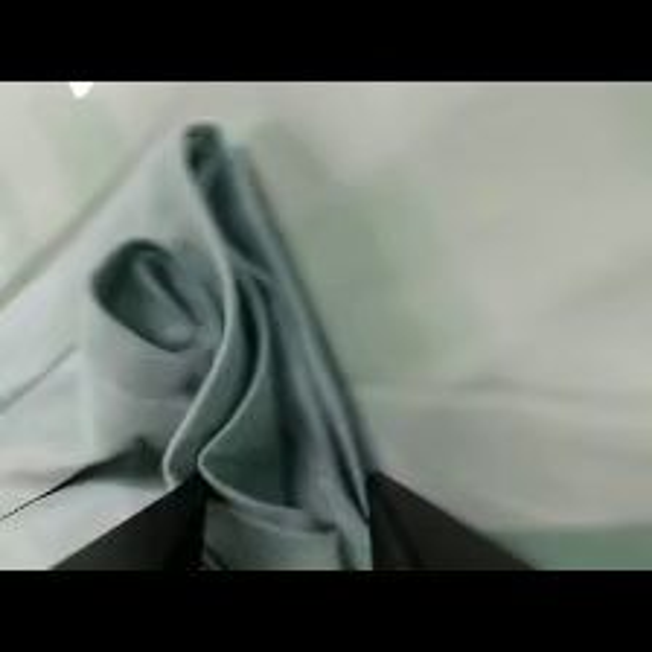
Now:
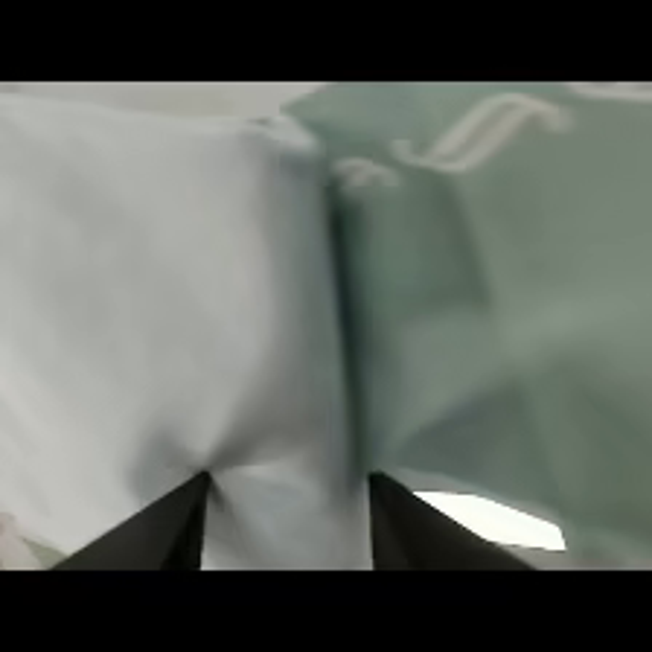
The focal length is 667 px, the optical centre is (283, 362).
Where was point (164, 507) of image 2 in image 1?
on the gripper
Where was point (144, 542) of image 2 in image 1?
on the gripper
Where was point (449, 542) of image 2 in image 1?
on the gripper
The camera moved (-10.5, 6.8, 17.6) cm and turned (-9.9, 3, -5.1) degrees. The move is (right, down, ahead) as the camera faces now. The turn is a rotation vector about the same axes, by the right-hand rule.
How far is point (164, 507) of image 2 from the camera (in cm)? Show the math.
Match in image 1: it moves with the camera, so can't triangulate
Depth: about 16.3 cm
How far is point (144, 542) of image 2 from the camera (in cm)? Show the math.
Match in image 1: it moves with the camera, so can't triangulate
Depth: about 14.1 cm
